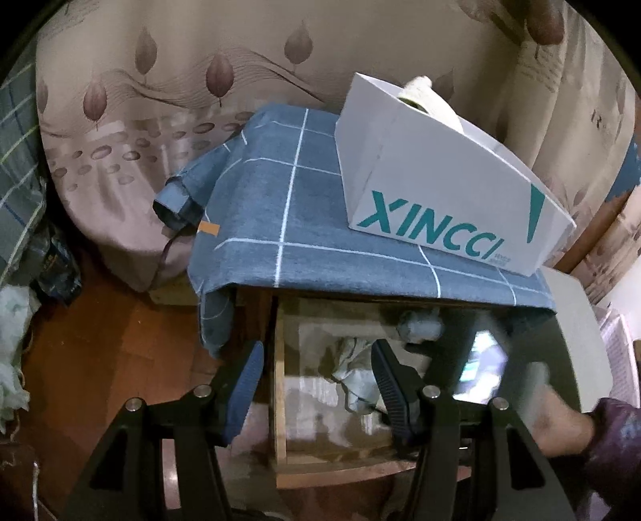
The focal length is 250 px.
<question>Estimate depth: the point at (403, 113).</question>
<answer>~4.8in</answer>
<question>How far is the point at (299, 119) from where the picture was taken?</question>
<answer>~13.6in</answer>
<question>How far does the camera sit from the point at (321, 204)?</question>
<answer>~8.5in</answer>
<question>Which lies at the greater depth: the point at (225, 421) or the point at (413, 276)?</question>
<answer>The point at (413, 276)</answer>
